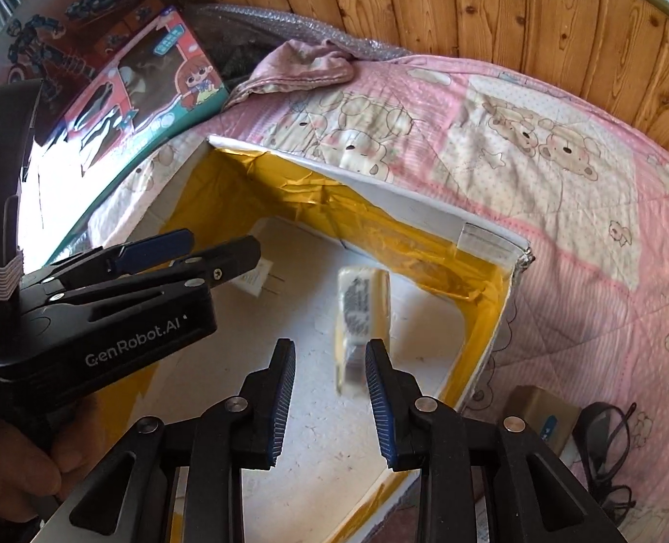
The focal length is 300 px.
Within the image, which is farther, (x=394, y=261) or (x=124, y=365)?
(x=394, y=261)

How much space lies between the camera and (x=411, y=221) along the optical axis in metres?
0.15

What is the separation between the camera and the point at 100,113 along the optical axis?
0.36 meters

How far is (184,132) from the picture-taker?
1.163 ft

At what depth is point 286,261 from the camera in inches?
10.71

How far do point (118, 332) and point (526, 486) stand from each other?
11.3cm

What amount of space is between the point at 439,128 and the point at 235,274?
0.28 meters

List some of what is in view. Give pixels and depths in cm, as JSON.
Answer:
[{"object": "white foam box", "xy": [427, 212], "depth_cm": 13.7}, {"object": "small brown box", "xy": [543, 409], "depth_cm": 14.0}, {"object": "toy washing-machine carton", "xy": [147, 100], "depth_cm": 34.6}, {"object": "tissue pack", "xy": [361, 318], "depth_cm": 16.4}]

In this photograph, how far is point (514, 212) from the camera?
238 millimetres

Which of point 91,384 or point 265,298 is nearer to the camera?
point 91,384

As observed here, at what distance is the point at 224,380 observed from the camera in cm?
24.7

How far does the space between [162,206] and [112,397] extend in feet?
0.61

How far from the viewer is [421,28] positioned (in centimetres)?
30.4

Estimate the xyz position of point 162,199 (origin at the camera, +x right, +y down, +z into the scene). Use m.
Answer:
(-0.129, -0.055, 0.194)

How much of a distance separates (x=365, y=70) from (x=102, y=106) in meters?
0.47

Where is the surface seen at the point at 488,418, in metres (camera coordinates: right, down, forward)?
(0.117, 0.111, 0.184)

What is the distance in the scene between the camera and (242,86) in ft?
1.11

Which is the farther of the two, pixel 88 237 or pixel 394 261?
pixel 88 237
